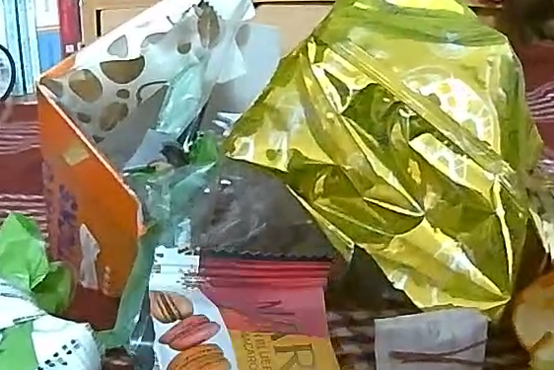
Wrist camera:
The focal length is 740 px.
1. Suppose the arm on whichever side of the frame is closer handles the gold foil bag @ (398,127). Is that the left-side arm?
no
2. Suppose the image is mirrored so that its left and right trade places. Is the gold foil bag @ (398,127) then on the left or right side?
left
